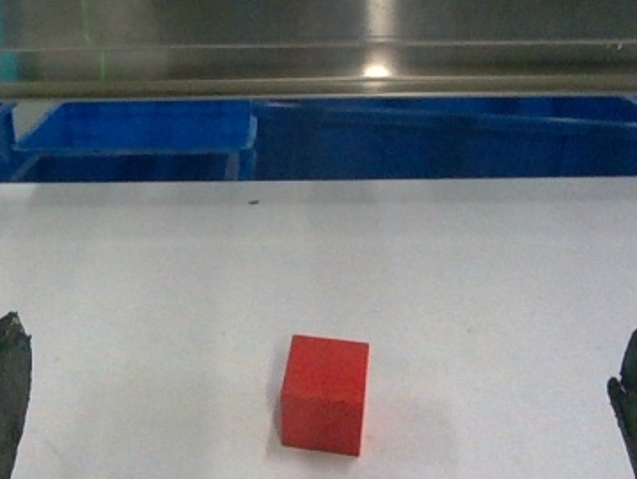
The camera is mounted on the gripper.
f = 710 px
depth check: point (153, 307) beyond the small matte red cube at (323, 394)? Yes.
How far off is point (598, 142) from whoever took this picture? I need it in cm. 79.6cm.
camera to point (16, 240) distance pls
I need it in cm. 44.9cm.
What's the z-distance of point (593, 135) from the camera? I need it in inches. 31.2in.
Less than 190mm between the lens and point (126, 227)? No.
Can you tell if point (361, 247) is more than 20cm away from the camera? Yes.
